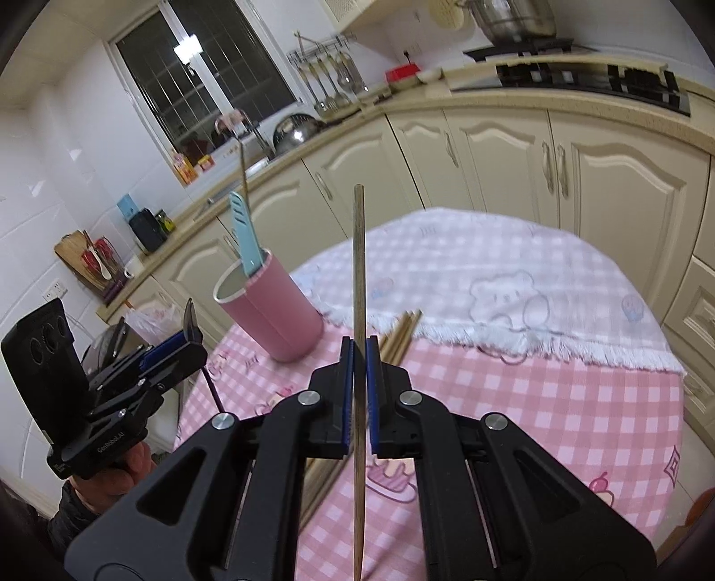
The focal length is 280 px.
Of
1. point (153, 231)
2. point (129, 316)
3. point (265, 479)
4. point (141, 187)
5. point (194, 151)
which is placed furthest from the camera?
point (194, 151)

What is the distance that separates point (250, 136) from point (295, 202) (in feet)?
2.066

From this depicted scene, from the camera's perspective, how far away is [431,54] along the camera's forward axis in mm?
1192

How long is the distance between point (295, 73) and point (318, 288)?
5.279ft

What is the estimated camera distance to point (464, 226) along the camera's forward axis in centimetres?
33.6

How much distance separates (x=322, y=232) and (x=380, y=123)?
570 mm

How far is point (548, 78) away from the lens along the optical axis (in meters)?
0.439

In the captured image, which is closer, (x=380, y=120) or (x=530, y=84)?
(x=530, y=84)

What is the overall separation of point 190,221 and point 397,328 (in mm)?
1313

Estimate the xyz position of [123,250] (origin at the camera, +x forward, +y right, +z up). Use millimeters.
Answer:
(1165, -1381, 145)

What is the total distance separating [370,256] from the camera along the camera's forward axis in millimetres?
386

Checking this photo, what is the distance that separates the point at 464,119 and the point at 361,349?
84.9cm

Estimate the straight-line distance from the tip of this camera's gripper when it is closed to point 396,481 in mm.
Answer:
124

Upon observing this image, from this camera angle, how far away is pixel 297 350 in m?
0.298

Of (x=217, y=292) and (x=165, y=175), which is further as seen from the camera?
(x=165, y=175)

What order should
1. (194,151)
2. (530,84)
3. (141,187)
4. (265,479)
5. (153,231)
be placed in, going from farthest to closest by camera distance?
(194,151) > (141,187) > (153,231) > (530,84) > (265,479)

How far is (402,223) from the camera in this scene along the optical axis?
0.409 meters

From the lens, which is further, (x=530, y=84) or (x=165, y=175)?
(x=165, y=175)

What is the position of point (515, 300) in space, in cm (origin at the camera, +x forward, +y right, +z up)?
(22.5, 14.3, -2.3)

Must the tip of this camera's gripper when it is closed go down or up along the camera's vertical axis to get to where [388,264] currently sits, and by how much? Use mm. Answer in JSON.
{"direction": "up", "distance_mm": 50}

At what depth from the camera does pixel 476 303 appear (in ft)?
0.813

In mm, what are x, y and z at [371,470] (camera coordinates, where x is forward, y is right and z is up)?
(176, 9, -153)

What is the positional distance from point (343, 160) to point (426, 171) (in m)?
0.372

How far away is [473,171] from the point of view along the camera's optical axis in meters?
0.854

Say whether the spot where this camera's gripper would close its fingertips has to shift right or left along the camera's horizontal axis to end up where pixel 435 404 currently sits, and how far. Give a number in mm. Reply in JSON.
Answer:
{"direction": "right", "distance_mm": 22}

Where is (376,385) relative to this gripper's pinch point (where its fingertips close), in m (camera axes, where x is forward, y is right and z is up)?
(-0.040, 0.005, -0.001)

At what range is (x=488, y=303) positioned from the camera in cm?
24.0
